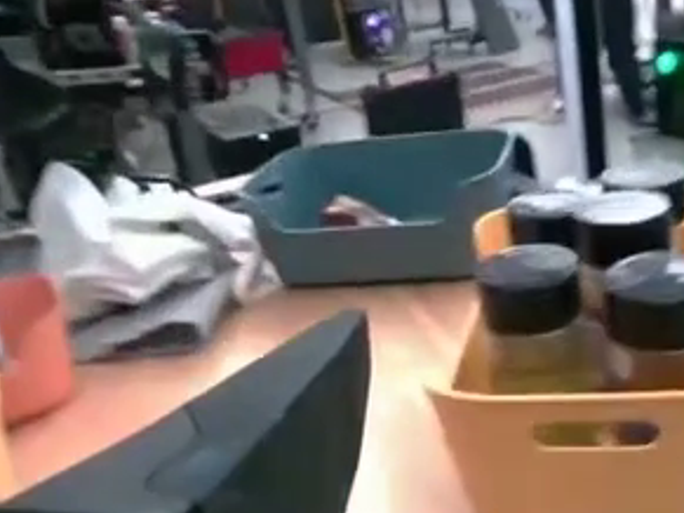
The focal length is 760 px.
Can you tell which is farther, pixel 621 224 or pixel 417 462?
pixel 417 462

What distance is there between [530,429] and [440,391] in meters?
0.04

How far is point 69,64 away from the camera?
22.10 inches

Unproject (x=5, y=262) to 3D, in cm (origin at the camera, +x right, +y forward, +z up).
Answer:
(-25.2, 64.0, -0.3)

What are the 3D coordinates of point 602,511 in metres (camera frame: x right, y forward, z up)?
(0.103, 0.294, -0.102)

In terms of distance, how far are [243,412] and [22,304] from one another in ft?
1.70

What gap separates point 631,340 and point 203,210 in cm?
41.2

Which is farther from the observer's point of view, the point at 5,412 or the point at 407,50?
the point at 407,50

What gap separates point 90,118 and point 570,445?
43.8 cm

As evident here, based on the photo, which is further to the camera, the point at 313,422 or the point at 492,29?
the point at 492,29

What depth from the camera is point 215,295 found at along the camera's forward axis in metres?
0.57

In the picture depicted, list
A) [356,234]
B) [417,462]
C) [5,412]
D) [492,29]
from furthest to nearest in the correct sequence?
[492,29] > [356,234] > [5,412] > [417,462]

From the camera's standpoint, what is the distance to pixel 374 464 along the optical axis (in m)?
0.37

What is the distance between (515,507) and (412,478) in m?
0.06

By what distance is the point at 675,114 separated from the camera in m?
3.58

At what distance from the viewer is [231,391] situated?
83 mm

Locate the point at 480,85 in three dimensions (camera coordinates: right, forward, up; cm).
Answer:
(78.8, 423.5, 96.7)

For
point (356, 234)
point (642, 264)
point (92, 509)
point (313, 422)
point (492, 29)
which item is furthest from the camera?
point (492, 29)

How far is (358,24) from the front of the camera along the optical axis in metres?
4.55

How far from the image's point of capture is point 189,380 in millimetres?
491

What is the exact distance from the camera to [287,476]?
0.262 feet

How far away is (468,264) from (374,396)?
0.550 ft

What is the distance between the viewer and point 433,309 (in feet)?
1.65
